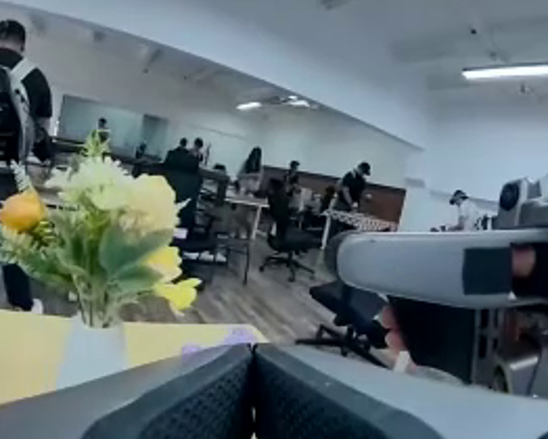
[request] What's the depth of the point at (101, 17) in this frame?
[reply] Approximately 2.58 m.
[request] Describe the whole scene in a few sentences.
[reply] A large white-walled room with a wood-look floor holds several tables and dark office chairs, with a number of people standing or working around it. In the left foreground, a bouquet of pale and yellow flowers with green leaves stands in a white vase on a yellow surface. Dark gripper fingers show at the bottom, and a light grey piece of equipment extends in from the right.
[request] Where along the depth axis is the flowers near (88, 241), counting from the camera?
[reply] Approximately 0.25 m.
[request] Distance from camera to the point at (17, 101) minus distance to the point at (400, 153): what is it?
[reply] Approximately -4.89 m.
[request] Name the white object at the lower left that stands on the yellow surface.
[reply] A white vase
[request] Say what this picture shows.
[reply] A gripper's view of a busy indoor workspace, with a vase of flowers up close and people, tables and chairs in the background.
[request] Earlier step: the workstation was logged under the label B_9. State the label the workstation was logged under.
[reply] B_9
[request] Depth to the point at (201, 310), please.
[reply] Approximately 2.59 m.
